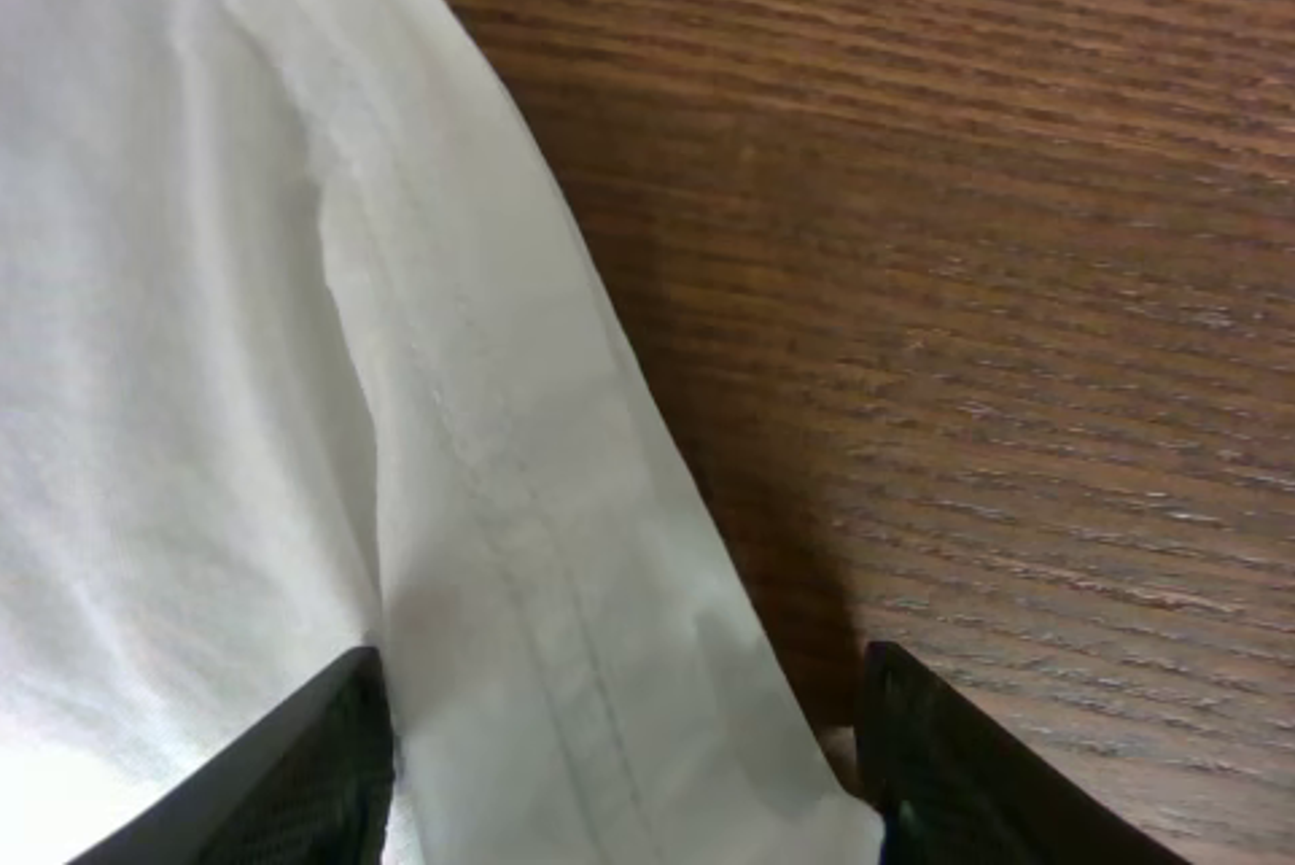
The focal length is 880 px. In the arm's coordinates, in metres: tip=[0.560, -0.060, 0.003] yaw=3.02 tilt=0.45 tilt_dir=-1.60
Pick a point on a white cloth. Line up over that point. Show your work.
White cloth: at (211, 419)
Spot straight below the gripper: (623, 685)
Gap right in the picture ≈ -0.047 m
Gap up in the picture ≈ 0.030 m
Picture right, in the arm's axes = (cos(yaw), sin(yaw)) = (cos(3.02), sin(3.02)) = (-0.993, 0.121)
Picture up, in the arm's axes = (-sin(yaw), cos(yaw)) = (-0.121, -0.993)
Move = gap right · picture right + gap up · picture up = -0.047 · (-0.993, 0.121) + 0.030 · (-0.121, -0.993) = (0.043, -0.035) m
Goal = tip + move = (0.560, -0.060) + (0.043, -0.035) = (0.603, -0.095) m
Length of the move = √(0.043² + (-0.035)²) = 0.055 m
Lined up before the move (within 0.02 m)? 0.055 ≥ 0.02, so no
